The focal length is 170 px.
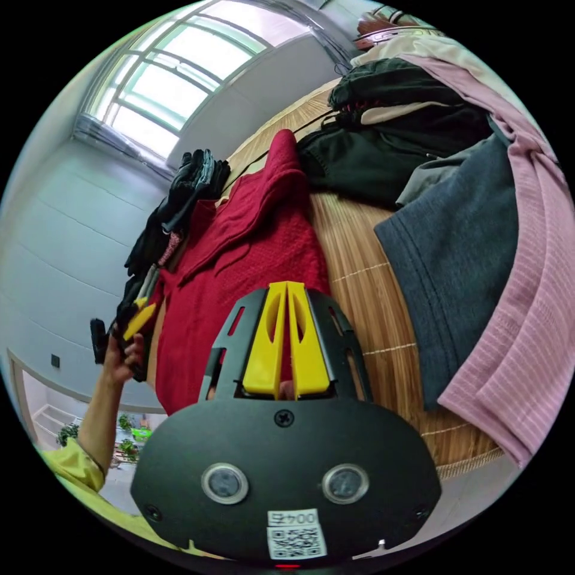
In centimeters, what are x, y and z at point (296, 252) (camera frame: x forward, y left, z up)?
(21.5, -1.0, 5.2)

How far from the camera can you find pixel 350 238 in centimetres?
18.8

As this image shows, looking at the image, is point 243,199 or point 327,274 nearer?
point 327,274

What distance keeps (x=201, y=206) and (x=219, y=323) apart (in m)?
0.512

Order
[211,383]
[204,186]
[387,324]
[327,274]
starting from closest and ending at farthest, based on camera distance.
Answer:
[211,383] < [387,324] < [327,274] < [204,186]

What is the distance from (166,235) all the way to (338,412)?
112.2cm

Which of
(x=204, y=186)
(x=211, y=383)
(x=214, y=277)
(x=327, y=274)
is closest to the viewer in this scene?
(x=211, y=383)

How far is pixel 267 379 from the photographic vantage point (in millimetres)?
63

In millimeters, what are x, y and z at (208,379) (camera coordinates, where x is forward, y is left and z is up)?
(62, 36, -38)

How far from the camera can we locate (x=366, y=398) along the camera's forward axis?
2.20 inches

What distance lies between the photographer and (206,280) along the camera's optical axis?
0.385m

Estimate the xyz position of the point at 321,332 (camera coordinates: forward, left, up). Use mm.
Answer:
(81, -16, -20)

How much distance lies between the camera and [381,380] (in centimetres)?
11.7

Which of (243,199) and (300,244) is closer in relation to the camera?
(300,244)

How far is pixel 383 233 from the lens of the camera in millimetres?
144

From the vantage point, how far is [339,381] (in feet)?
0.199

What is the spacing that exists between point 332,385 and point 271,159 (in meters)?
0.396

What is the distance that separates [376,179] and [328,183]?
0.084 m

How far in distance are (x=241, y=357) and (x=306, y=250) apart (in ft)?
0.532

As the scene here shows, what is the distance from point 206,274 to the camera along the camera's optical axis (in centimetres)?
39.6

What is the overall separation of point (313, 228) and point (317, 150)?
0.600 ft

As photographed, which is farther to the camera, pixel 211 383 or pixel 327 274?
pixel 327 274

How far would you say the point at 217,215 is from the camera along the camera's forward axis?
53.0 cm
